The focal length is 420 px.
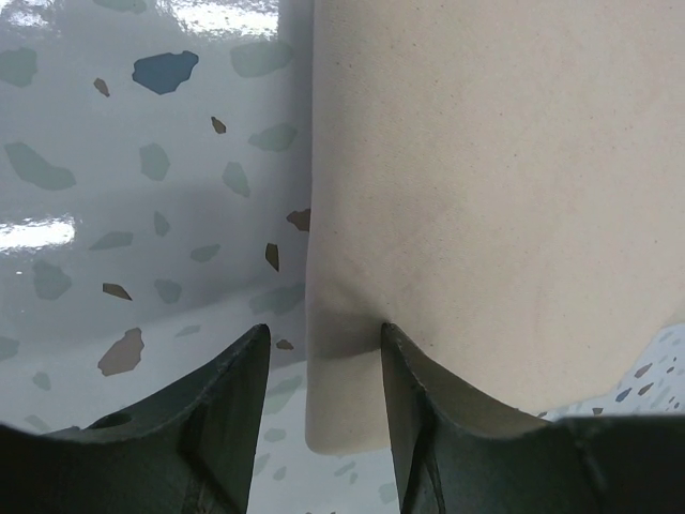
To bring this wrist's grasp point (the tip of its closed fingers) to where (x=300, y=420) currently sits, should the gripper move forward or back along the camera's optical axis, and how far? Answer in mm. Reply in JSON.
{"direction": "forward", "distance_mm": 60}

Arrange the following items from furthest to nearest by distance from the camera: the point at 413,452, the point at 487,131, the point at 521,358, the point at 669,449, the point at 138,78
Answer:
the point at 521,358
the point at 487,131
the point at 138,78
the point at 413,452
the point at 669,449

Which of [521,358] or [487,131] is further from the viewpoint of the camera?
[521,358]

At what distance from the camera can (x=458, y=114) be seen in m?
0.142

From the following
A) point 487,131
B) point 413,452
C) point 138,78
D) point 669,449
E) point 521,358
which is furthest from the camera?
point 521,358

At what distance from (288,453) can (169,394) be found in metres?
0.147

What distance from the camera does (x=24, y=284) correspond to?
0.134 m

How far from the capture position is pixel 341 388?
0.155 meters

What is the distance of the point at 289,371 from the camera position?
193 millimetres

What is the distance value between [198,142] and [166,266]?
0.046 m

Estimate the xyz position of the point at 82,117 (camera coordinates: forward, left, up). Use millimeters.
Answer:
(123, 79, 43)

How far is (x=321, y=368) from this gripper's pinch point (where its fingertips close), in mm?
16

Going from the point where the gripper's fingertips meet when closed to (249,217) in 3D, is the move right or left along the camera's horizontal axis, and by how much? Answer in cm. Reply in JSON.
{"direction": "left", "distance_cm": 2.9}

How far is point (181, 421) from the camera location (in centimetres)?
7.0

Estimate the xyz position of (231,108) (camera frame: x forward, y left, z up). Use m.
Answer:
(0.139, 0.039, 0.051)

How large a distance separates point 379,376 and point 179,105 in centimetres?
11.8

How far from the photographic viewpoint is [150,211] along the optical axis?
5.55 inches

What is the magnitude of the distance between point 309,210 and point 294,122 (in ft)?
0.111

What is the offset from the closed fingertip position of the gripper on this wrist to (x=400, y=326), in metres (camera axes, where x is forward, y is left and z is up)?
(0.008, -0.027, 0.000)

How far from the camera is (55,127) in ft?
0.397

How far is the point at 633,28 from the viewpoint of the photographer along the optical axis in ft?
0.542

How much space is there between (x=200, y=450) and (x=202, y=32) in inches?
4.63

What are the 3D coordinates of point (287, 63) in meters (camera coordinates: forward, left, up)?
(0.140, 0.021, 0.066)

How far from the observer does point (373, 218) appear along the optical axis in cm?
14.0

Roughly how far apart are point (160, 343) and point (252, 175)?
0.075 metres

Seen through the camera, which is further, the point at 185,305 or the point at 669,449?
the point at 185,305

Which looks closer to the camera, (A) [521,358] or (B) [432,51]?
(B) [432,51]
